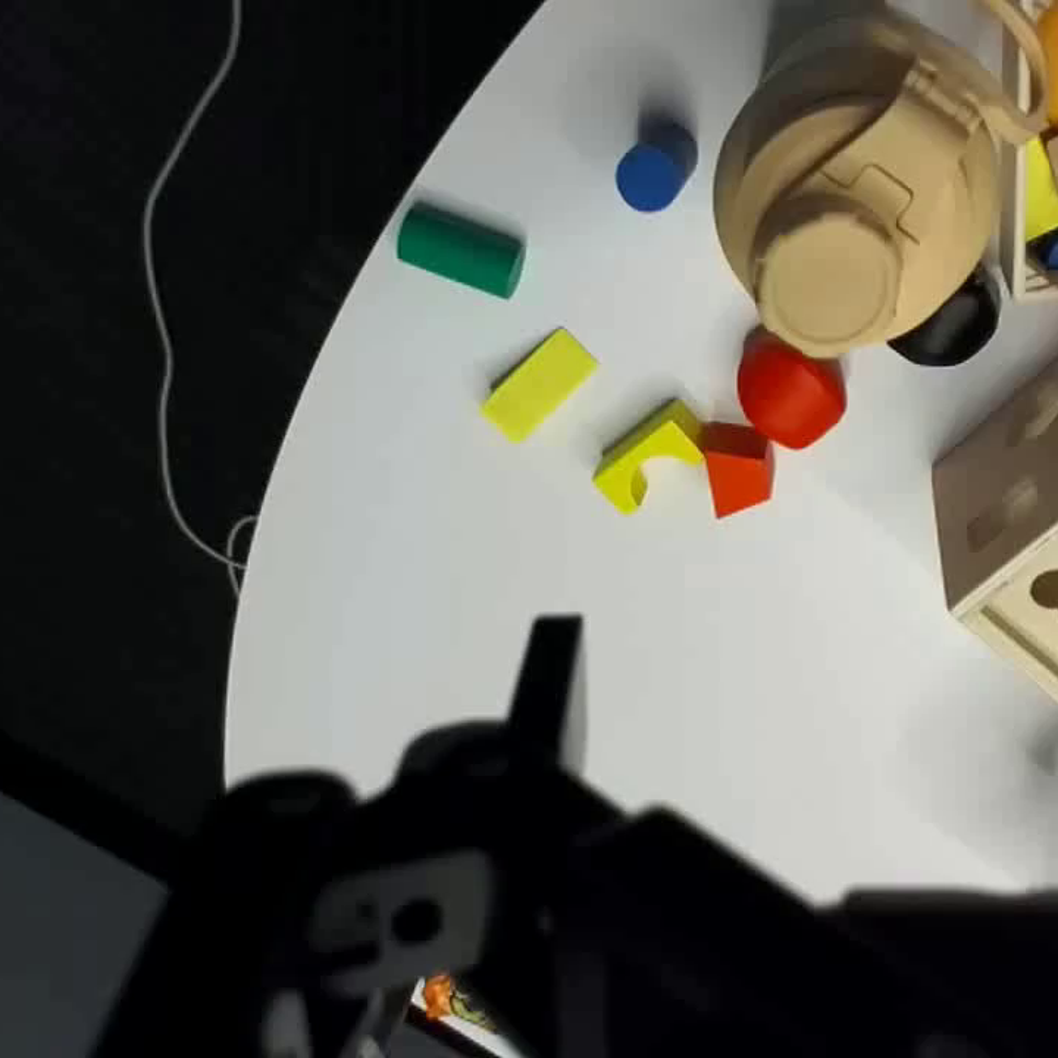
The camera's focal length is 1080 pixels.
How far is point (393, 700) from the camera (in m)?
0.739
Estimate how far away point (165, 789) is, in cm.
196.9
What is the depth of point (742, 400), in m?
0.549
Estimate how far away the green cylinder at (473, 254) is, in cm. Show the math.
Real size ≈ 6.5 cm
Opposite edges: (399, 228), (520, 271)
Apparent size = √((520 − 399)² + (271 − 228)²) = 128 px
Depth = focal length × real size / apparent size = 1080 × 6.5 / 128 = 54.8 cm
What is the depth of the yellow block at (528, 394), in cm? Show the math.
Real size ≈ 6.5 cm
Opposite edges: (496, 427), (579, 344)
Apparent size = √((579 − 496)² + (427 − 344)²) = 117 px
Depth = focal length × real size / apparent size = 1080 × 6.5 / 117 = 60.0 cm
